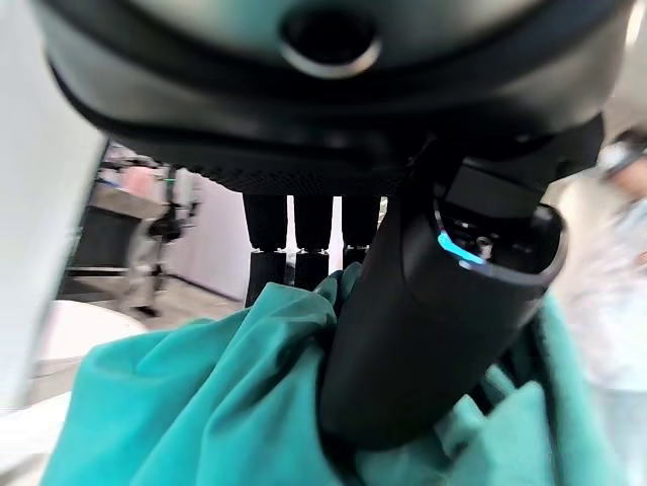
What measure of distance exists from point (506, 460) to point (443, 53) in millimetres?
84

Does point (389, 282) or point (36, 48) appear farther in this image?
point (36, 48)

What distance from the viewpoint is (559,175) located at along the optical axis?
6.3 cm

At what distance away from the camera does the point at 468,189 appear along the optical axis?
0.202ft

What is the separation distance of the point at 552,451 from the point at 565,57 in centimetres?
8.6

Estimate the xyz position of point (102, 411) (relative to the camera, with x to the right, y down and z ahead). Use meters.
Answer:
(-0.069, 0.046, 0.090)

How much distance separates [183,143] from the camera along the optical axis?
61 millimetres

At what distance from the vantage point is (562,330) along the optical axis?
0.092 m

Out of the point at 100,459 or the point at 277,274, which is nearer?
the point at 100,459

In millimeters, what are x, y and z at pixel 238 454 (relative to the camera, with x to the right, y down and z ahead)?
(-24, 48, 74)

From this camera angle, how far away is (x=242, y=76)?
0.164ft

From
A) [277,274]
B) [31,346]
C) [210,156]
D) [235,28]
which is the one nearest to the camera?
[235,28]

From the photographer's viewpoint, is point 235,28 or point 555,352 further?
point 555,352

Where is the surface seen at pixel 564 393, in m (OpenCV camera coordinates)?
(0.061, 0.037, 0.082)

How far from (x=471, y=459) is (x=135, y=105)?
0.337 ft

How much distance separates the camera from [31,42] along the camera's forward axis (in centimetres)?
17.3

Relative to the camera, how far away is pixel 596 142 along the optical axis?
6.1cm

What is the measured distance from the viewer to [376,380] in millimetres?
72

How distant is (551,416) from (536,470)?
0.018 m

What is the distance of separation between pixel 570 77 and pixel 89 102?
8.1cm

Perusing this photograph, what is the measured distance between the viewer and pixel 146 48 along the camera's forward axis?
0.045 metres

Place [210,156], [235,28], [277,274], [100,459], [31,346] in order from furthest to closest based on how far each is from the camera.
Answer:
1. [31,346]
2. [277,274]
3. [100,459]
4. [210,156]
5. [235,28]

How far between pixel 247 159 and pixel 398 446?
81 millimetres
